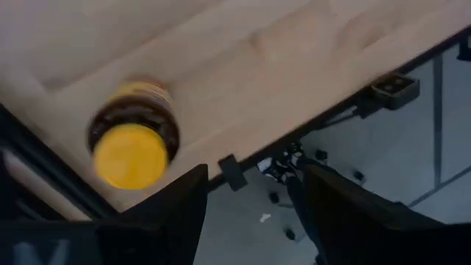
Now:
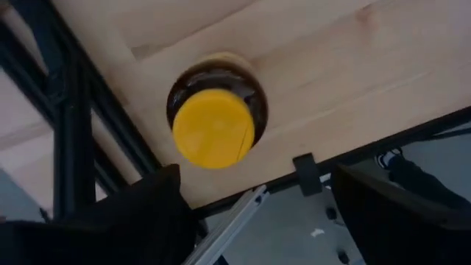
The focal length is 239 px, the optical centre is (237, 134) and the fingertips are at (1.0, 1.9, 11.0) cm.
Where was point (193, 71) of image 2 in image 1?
[110, 106]
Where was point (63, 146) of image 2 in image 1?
out of view
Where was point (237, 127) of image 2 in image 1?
[151, 152]
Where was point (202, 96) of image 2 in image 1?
[118, 131]
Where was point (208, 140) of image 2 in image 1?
[129, 166]
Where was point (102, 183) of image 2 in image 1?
[28, 219]
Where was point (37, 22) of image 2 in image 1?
out of view
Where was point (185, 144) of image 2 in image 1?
[109, 173]
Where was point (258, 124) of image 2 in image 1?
[170, 144]
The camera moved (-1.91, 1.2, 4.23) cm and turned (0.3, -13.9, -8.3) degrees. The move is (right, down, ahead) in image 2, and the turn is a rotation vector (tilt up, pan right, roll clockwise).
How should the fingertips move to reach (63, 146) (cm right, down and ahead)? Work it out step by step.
Same point in image 1: out of view, so can't triangulate
Depth ≈ 19.2 cm
Right of the camera = (x − centre x) × depth / focal length = (63 − 237) × 19.2 / 239 = -14.0 cm
Down from the camera = (y − centre y) × depth / focal length = (146 − 134) × 19.2 / 239 = 1.0 cm
Offset = (right, down, depth) − fingertips = (-14.0, 1.0, 19.2) − (1.0, 1.9, 11.0) = (-15.0, -0.9, 8.2) cm
Is that point where the fingertips would close? no
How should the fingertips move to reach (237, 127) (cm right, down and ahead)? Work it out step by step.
Same point in image 1: (151, 152)
Lens distortion: small
Corrected for the turn = (151, 152) rotated by (-0.3, 13.9, 8.3) degrees = (210, 144)
Disparity in x = 210 − 237 = -27 px
Pixels from centre = 210 − 237 = -27 px
Depth = (focal length × move right − pixels from centre × move ahead) / disparity = (239 × (-1.91) − (-27) × 4.23) / (-27) = (-456.49 − (-114.21)) / (-27) = -342.28 / (-27) = 12.7 cm
Right of the camera = (x − centre x) × depth / focal length = (237 − 237) × 12.7 / 239 = 0.0 cm
Down from the camera = (y − centre y) × depth / focal length = (127 − 134) × 12.7 / 239 = -0.4 cm
Offset = (right, down, depth) − fingertips = (0.0, -0.4, 12.7) − (1.0, 1.9, 11.0) = (-1.0, -2.3, 1.7) cm
Is that point where the fingertips would close? no
